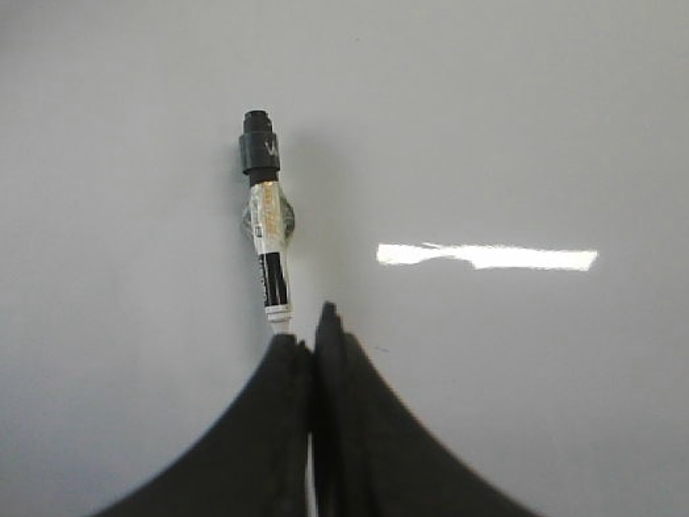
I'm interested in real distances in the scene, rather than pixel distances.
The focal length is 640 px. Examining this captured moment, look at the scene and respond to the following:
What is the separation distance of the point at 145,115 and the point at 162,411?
172 millimetres

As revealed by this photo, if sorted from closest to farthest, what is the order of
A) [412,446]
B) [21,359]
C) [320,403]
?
[412,446]
[320,403]
[21,359]

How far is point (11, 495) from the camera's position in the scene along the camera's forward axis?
354 millimetres

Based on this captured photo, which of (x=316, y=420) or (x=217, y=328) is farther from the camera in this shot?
(x=217, y=328)

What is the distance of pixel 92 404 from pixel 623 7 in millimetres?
385

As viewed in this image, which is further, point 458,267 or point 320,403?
point 458,267

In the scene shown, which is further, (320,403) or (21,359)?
(21,359)

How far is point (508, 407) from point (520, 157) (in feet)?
0.467

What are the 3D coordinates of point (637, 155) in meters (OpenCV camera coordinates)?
(0.169, -0.059, 0.380)

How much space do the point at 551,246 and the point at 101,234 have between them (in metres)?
0.259

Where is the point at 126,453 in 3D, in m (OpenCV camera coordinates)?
(-0.120, 0.107, 0.358)

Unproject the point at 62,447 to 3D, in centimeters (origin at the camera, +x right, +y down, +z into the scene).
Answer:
(-15.6, 10.5, 35.7)

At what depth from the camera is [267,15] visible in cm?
38.6

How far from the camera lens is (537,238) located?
0.375m

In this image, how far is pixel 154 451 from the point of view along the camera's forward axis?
0.359 meters

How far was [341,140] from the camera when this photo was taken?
38.0 cm

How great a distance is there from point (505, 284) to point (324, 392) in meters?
0.281

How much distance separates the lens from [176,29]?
38.4 cm

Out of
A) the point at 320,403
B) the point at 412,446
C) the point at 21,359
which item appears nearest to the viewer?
the point at 412,446

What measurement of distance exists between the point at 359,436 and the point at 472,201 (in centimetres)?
30.7

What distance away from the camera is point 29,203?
0.370m

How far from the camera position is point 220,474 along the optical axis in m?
0.072

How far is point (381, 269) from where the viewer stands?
1.223ft
